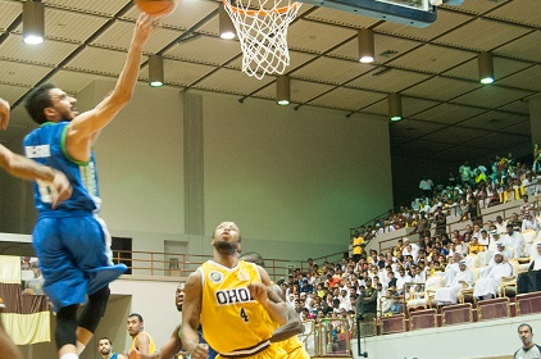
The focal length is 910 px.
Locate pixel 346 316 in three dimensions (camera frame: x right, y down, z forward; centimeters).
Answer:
(194, 348, 2325)

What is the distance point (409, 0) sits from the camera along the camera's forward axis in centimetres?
895

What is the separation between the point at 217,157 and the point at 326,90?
440 cm

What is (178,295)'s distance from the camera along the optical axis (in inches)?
355

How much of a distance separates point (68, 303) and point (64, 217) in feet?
1.66

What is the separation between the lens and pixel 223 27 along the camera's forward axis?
2062cm

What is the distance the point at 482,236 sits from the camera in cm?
2329

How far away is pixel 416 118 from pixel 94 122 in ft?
98.5

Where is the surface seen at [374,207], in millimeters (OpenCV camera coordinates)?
(3964, 1047, 34623)

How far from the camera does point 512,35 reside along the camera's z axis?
26.4 metres

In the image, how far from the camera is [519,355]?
12.5m

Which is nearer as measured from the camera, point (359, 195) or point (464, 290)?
point (464, 290)

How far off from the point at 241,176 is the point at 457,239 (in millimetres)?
9608

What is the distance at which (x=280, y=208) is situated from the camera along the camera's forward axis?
107ft

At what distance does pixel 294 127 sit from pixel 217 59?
6518 millimetres

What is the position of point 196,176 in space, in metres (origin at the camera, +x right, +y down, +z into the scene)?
(-2.52, -0.11, 31.02)

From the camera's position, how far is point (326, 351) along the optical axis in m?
21.9

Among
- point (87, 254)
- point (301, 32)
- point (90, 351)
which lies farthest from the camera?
point (90, 351)

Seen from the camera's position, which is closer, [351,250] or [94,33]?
[94,33]

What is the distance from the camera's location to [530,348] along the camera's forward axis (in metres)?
12.4

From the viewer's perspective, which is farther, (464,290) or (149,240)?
(149,240)

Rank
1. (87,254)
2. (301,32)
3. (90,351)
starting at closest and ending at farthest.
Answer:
1. (87,254)
2. (301,32)
3. (90,351)

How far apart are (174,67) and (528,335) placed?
17869 millimetres
